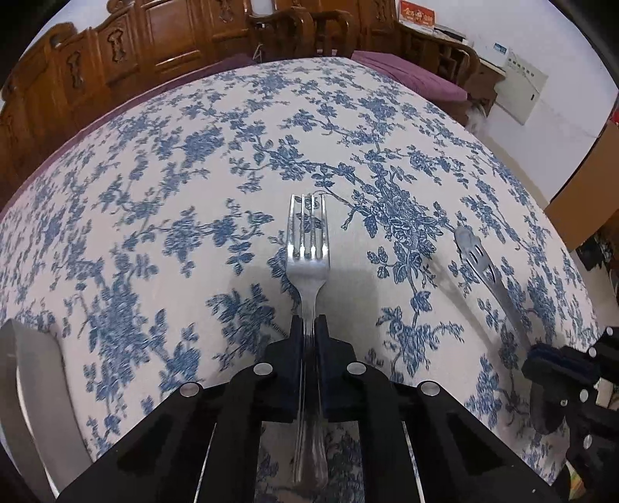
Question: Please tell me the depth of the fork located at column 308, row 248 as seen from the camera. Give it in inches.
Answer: approx. 6.1 in

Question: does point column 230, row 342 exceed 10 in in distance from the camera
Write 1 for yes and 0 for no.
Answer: 0

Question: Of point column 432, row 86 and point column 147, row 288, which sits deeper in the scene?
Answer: point column 432, row 86

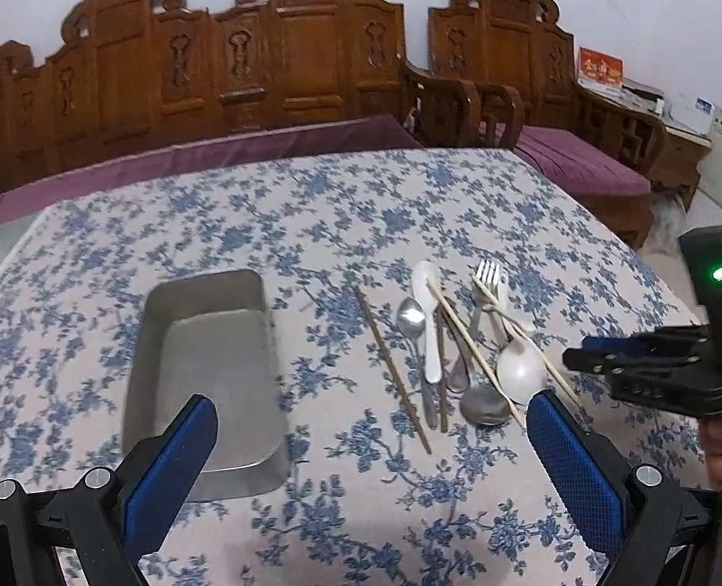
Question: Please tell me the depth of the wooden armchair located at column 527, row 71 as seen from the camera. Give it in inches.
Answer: approx. 50.9 in

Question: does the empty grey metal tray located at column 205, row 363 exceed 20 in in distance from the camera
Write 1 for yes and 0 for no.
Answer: 0

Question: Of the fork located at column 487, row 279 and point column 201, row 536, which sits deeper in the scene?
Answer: the fork located at column 487, row 279

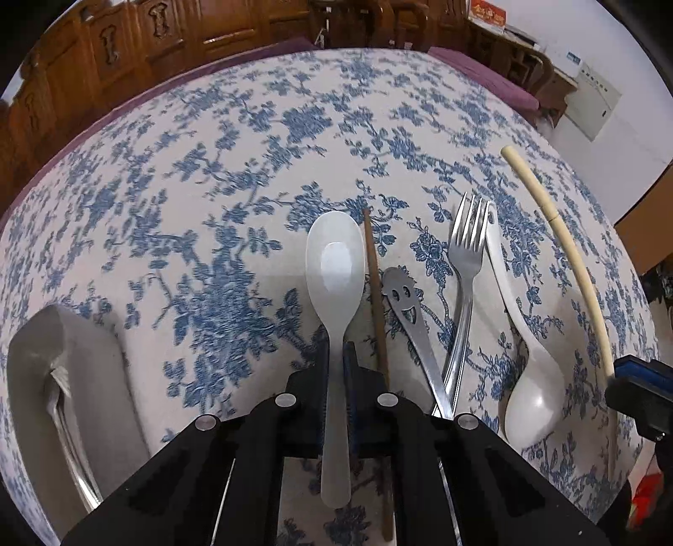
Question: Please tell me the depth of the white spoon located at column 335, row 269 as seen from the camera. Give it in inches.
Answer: approx. 5.6 in

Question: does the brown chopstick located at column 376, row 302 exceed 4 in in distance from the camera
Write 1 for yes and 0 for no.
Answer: 1

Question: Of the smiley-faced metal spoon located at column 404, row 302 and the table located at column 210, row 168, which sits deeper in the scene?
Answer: the table

